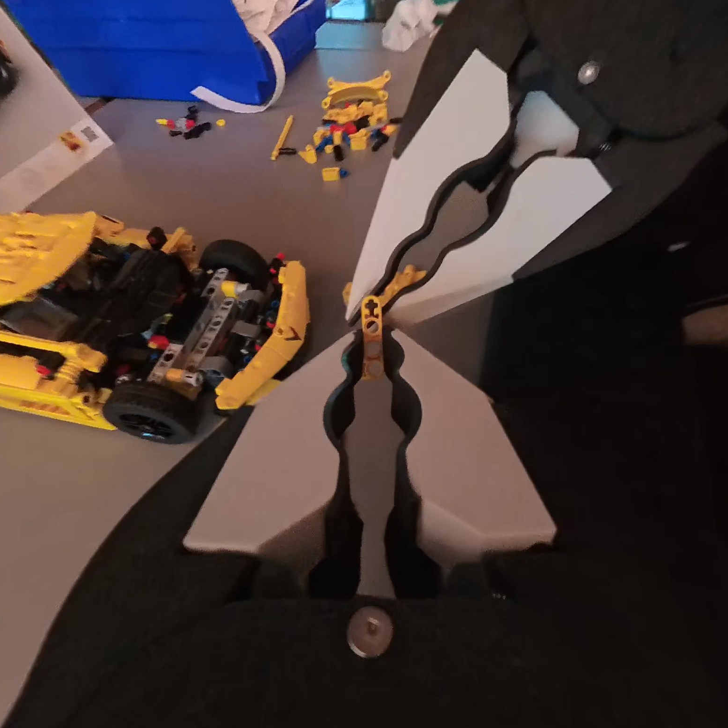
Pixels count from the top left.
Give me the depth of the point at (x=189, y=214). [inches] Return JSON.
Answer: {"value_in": 13.1}
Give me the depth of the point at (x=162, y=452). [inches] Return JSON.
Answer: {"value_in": 8.2}
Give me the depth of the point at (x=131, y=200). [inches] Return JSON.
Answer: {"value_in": 13.9}
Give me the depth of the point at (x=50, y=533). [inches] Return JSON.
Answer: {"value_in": 7.4}
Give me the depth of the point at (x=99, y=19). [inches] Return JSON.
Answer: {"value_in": 16.3}
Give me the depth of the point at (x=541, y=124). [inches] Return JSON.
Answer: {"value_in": 5.3}
